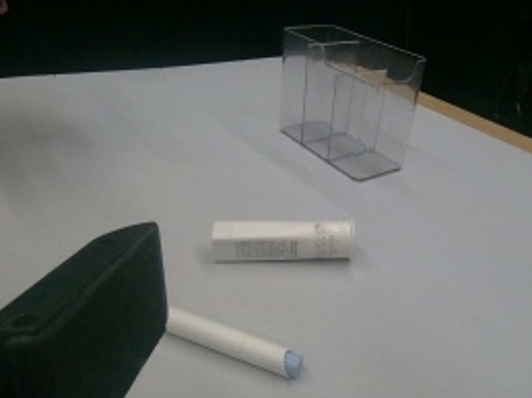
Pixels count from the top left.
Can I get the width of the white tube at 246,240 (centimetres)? I'd estimate 2.3 cm.
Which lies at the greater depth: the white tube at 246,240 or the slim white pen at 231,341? The white tube is further.
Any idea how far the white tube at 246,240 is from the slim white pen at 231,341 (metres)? Around 0.073 m.
